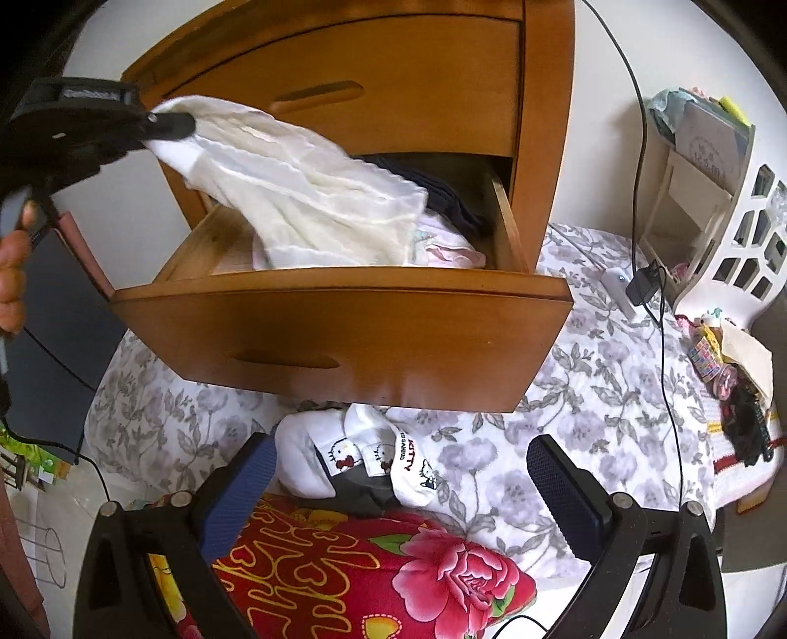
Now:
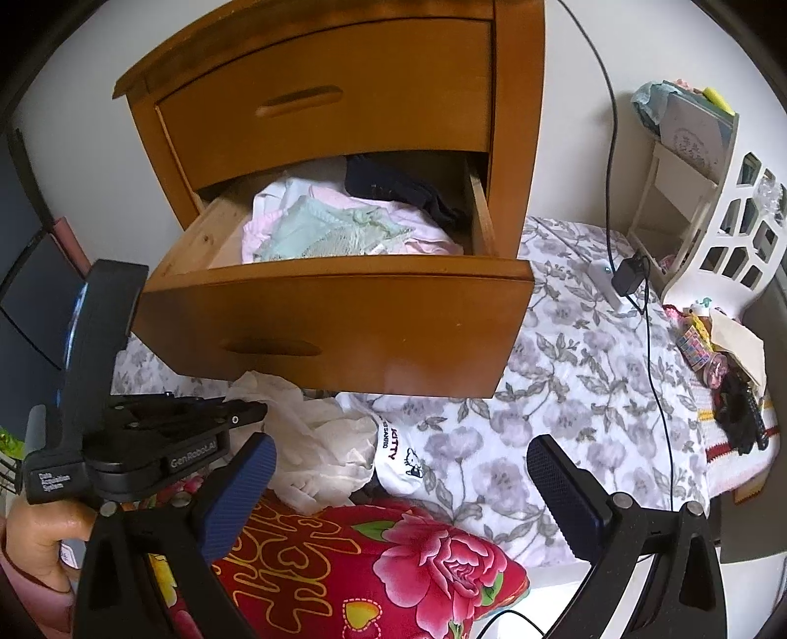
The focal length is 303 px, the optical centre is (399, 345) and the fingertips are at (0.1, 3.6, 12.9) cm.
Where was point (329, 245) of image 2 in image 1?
[346, 250]
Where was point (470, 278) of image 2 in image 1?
[504, 296]
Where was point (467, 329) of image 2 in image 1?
[497, 345]
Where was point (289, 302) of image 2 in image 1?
[305, 312]
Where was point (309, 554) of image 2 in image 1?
[326, 570]
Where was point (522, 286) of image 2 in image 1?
[559, 306]
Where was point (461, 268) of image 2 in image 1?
[497, 283]
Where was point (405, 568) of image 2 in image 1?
[423, 583]
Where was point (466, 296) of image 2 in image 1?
[500, 313]
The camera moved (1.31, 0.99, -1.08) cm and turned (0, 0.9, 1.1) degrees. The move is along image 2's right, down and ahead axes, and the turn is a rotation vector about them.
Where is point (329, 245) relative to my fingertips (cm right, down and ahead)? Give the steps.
Match in image 1: (346, 250)
Lens distortion: too large to triangulate
Depth by eye ≈ 23.3 cm
Right of the camera ≈ -5.7 cm
Down from the camera ≈ -8.2 cm
Offset = (right, down, depth) - fingertips = (-5.7, -8.2, 23.3) - (0.1, 3.6, 12.9) = (-5.8, -11.8, 10.4) cm
Between the fingers? no
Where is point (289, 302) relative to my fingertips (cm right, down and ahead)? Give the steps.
Match in image 1: (305, 312)
Lens distortion: too large to triangulate
Depth by eye ≈ 18.3 cm
Right of the camera ≈ -7.0 cm
Down from the camera ≈ -2.8 cm
Offset = (right, down, depth) - fingertips = (-7.0, -2.8, 18.3) - (0.1, 3.6, 12.9) = (-7.1, -6.4, 5.4) cm
Between the fingers? no
